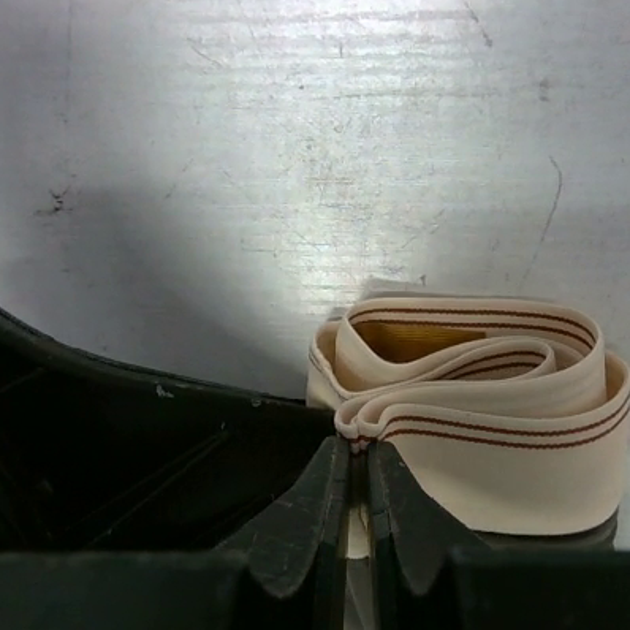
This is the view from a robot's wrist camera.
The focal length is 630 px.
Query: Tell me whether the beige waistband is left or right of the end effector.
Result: right
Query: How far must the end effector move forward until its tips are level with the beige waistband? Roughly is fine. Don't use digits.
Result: seven millimetres
